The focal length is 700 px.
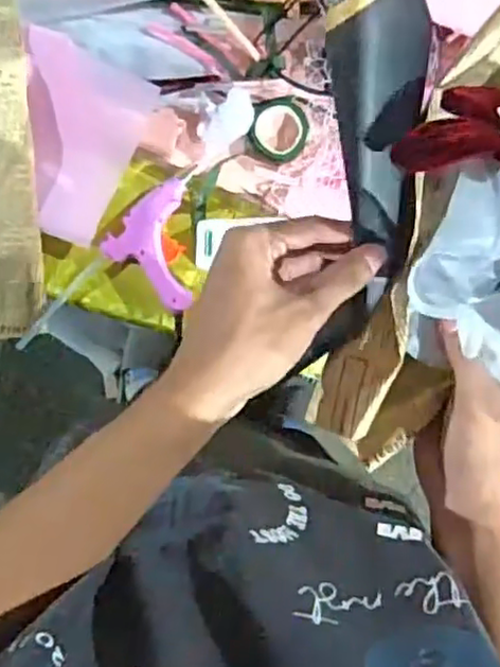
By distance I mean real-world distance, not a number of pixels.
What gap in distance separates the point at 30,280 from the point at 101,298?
0.073 meters

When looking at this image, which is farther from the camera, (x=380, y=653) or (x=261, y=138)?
(x=261, y=138)

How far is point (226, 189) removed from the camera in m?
0.704

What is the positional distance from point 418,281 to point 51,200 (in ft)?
1.407

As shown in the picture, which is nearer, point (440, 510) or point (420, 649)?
point (420, 649)

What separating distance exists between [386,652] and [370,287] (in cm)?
19.0

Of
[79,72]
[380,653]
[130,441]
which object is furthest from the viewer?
[79,72]

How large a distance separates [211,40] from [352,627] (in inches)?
22.27

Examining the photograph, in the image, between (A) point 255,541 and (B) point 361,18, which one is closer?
(B) point 361,18

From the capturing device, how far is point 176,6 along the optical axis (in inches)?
26.90

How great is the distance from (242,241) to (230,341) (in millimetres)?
55

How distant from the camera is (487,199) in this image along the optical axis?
36.2 cm

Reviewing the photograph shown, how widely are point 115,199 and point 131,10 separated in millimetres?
185

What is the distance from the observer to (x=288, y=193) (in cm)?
69.7

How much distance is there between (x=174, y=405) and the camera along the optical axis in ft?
1.178

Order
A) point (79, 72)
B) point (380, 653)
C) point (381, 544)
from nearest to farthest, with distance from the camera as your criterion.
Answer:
point (380, 653)
point (381, 544)
point (79, 72)

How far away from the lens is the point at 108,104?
67.3 cm

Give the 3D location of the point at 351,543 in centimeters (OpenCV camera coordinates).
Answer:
(5.8, 12.0, 41.3)

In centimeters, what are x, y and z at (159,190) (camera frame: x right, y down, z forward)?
(-9.1, -14.3, 69.5)

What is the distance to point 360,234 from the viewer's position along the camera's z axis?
395mm

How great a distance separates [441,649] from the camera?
0.338 m

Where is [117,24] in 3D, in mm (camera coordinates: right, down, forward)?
(-129, -300, 668)

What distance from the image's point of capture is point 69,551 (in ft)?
1.183
